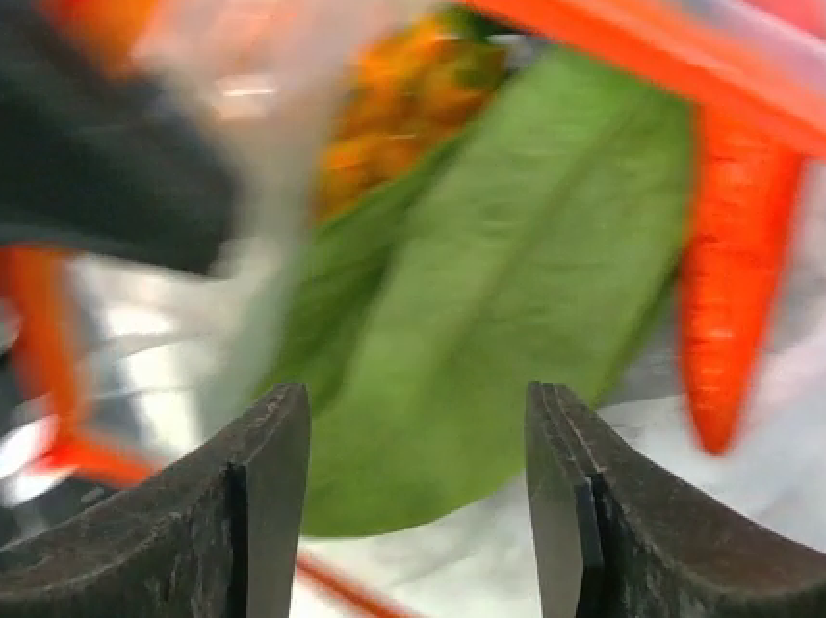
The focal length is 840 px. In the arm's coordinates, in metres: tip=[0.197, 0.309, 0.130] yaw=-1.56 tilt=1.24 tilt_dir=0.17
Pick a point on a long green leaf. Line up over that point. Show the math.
Long green leaf: at (501, 272)
Where the gripper would land: (594, 473)
Gap right in the picture ≈ -0.007 m
Gap up in the picture ≈ 0.047 m
Picture right, in the arm's axes = (cos(yaw), sin(yaw)) = (cos(-1.56), sin(-1.56)) = (0.011, -1.000)
Picture up, in the arm's axes = (-sin(yaw), cos(yaw)) = (1.000, 0.011)
Move = gap right × picture right + gap up × picture up = -0.007 × (0.011, -1.000) + 0.047 × (1.000, 0.011) = (0.047, 0.008) m
Goal = tip + move = (0.197, 0.309) + (0.047, 0.008) = (0.244, 0.317) m
Length of the move = √(0.047² + 0.008²) = 0.048 m
Lined up before moving (within 0.02 m)? 0.048 ≥ 0.02, so no
